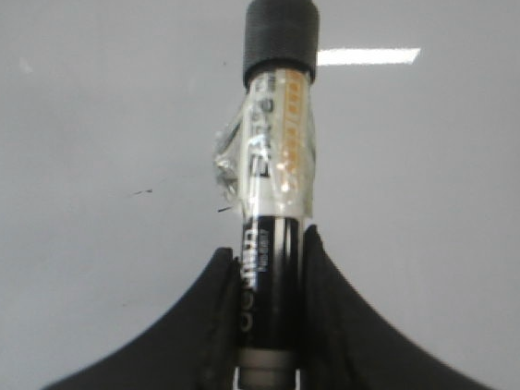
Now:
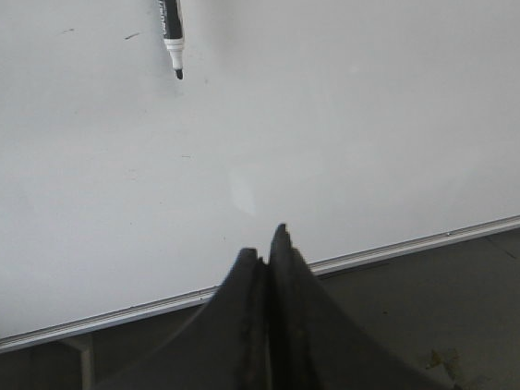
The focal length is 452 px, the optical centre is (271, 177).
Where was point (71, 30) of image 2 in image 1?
[149, 197]
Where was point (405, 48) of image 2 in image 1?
out of view
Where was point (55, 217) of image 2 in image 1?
out of view
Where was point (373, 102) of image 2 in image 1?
out of view
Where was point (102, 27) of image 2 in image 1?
[190, 198]
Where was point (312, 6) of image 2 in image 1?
[477, 203]
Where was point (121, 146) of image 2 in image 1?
hidden
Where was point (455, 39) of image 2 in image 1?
out of view
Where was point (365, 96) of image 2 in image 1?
out of view
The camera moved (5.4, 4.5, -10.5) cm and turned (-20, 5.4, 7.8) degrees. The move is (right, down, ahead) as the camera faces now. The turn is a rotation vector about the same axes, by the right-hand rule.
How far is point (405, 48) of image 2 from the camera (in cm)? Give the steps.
Match in image 1: out of view, so can't triangulate
Estimated depth ≈ 38.9 cm
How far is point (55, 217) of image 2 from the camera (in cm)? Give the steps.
Match in image 1: out of view, so can't triangulate
Estimated depth ≈ 39.8 cm
